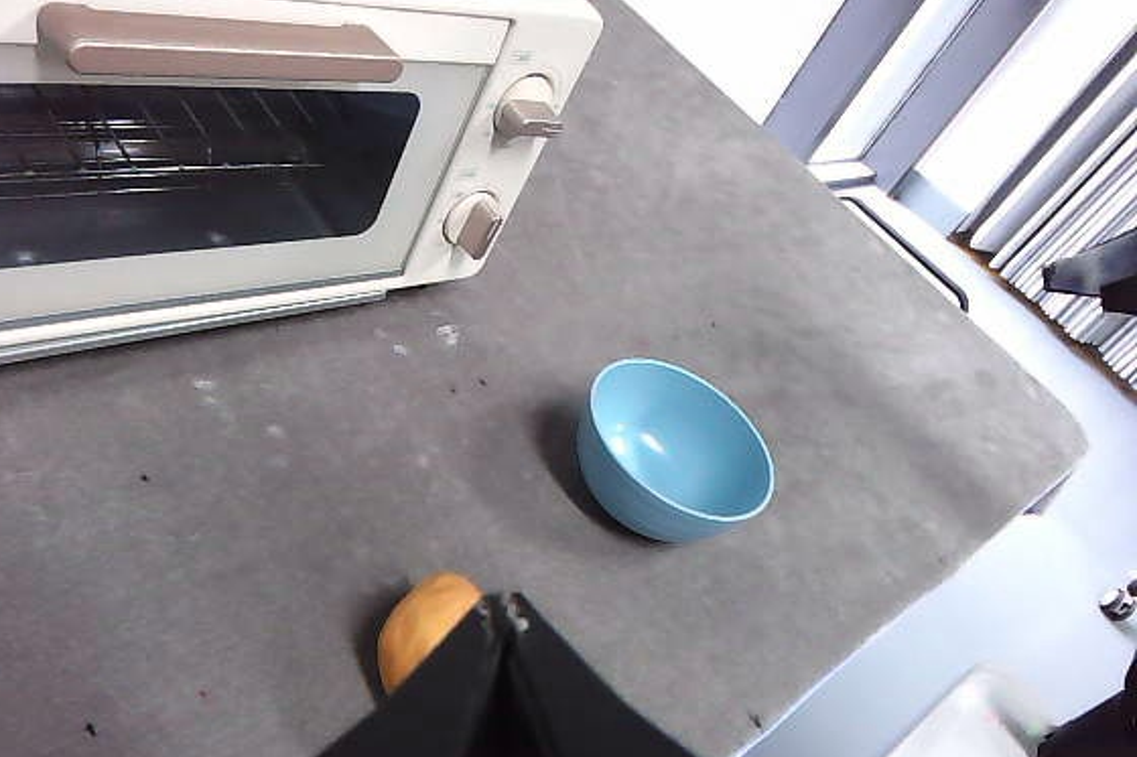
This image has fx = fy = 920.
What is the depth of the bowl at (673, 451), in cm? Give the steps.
True size ≈ 11.7 cm
Edges: (623, 360), (710, 534)
Size in pixels = √((710 − 623)² + (534 − 360)²) = 195 px
Depth = focal length × true size ÷ size in pixels = 920 × 11.7 ÷ 195 = 55.2 cm
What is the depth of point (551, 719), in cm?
9.2
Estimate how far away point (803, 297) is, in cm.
82.9
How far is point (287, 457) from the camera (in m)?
0.470
